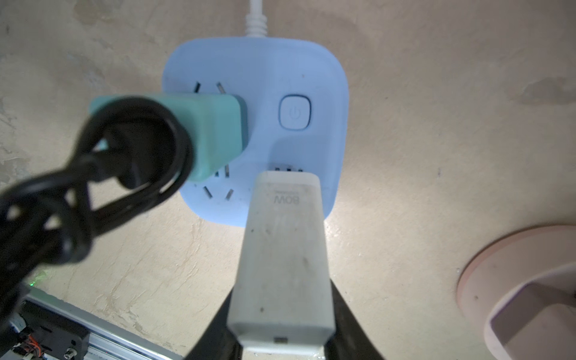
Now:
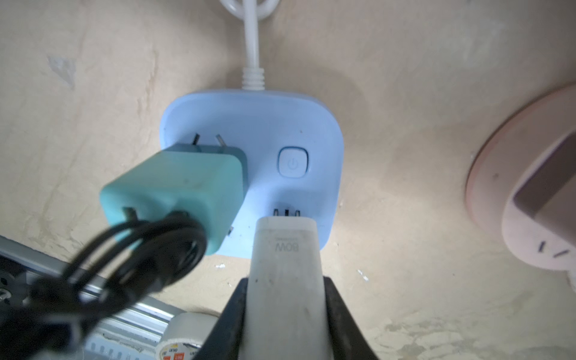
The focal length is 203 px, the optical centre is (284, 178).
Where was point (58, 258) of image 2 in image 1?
[116, 325]
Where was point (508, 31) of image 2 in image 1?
[473, 193]
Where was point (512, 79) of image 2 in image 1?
[482, 222]
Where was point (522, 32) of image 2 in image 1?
[485, 194]
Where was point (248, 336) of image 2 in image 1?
moved
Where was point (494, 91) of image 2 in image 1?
[470, 229]
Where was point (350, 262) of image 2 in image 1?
hidden
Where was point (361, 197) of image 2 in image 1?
[367, 294]
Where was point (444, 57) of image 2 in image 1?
[426, 206]
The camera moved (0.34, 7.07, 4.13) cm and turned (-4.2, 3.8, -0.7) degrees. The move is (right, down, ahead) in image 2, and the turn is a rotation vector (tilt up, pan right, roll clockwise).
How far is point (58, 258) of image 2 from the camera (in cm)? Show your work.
Same point in image 1: (116, 325)
Lens distortion: small, but non-square pixels can throw off triangulation
Depth by eye ≈ 19.8 cm
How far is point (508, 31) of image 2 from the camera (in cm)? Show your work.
Same point in image 1: (473, 193)
Lens distortion: small, but non-square pixels can throw off triangulation
Depth by eye ≈ 10.3 cm
